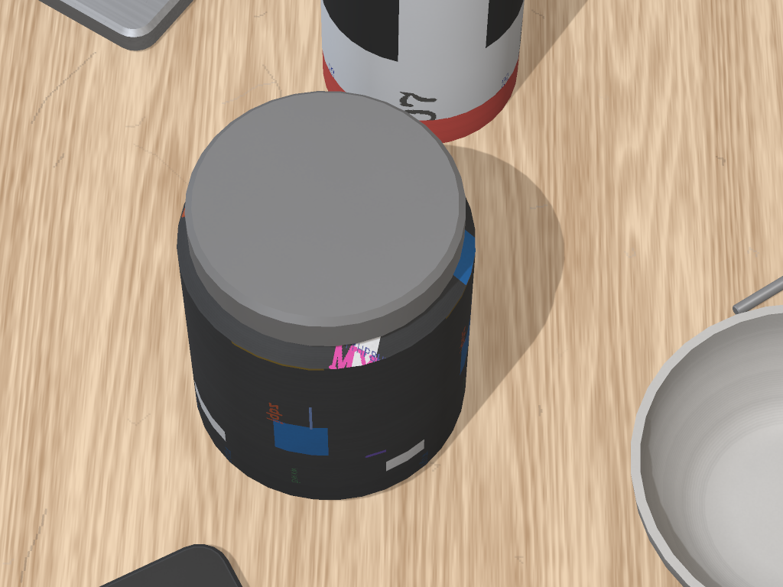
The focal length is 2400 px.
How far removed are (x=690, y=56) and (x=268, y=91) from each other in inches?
5.93

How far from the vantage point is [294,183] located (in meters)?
0.69

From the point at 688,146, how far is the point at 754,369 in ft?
0.33

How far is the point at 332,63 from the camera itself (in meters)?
0.82

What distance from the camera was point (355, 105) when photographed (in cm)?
70.7

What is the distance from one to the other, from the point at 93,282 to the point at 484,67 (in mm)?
150

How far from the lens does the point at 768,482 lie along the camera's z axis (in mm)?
764

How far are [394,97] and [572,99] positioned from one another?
0.233 ft

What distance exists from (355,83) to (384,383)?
15.4 centimetres

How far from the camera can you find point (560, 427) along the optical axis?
778mm

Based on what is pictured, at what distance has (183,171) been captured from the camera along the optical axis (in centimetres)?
82.8

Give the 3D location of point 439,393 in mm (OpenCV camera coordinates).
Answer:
(15, 30, 731)

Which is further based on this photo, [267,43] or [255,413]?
[267,43]

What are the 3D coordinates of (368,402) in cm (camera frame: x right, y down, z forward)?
(-0.7, 3.2, 70.6)

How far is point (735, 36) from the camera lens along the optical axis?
0.86 m

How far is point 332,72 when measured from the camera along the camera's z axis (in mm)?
830

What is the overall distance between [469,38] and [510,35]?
0.03 metres

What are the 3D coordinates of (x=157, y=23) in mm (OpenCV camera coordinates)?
(-83, -96, 848)

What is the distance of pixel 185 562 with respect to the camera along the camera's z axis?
743mm

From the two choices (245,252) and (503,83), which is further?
(503,83)
